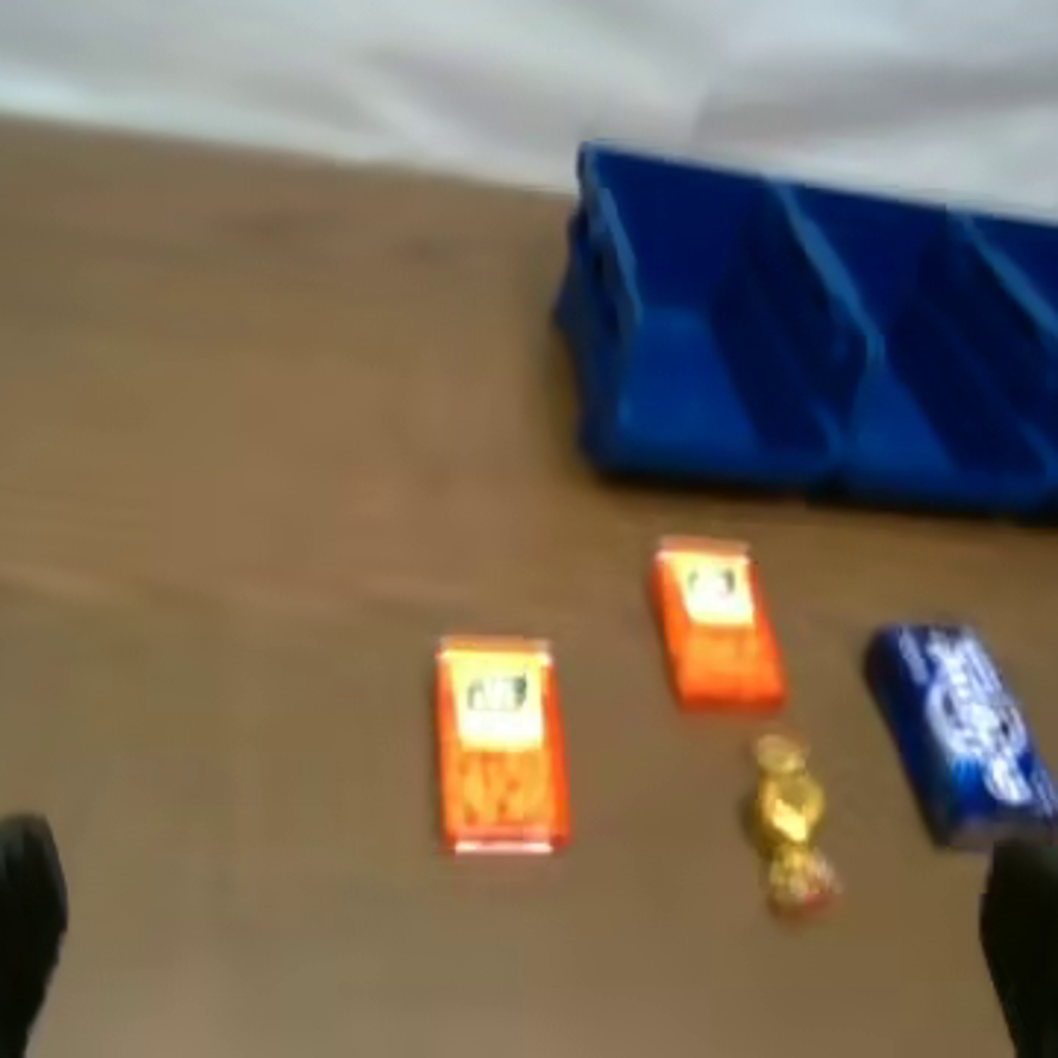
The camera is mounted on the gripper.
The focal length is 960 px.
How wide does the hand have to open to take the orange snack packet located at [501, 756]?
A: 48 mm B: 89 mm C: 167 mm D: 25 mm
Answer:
A
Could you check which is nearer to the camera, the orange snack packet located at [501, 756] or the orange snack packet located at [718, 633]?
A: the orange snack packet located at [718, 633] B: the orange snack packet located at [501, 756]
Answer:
B
